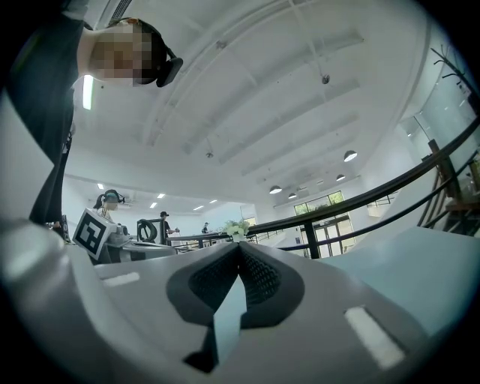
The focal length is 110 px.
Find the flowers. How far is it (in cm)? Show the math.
Pixel: (238, 227)
Opposite edges: (223, 227), (247, 232)
Apparent size = sqrt((247 - 223)^2 + (232 - 227)^2) = 25 px
True size: about 15.1 cm
Distance from the camera = focal length * true size / apparent size = 110 * 15.1 / 25 = 66.4 cm
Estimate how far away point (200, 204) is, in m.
5.765
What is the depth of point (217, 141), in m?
3.203
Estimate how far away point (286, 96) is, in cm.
215.5
